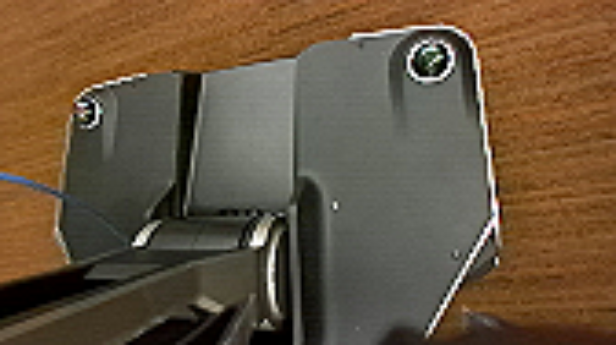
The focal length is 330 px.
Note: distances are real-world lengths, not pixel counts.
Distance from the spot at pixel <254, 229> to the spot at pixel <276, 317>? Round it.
Approximately 0.09 m
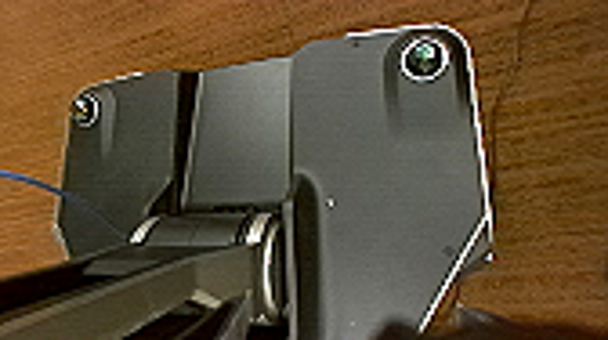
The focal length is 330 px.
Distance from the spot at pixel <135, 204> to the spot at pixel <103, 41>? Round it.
Approximately 0.60 m
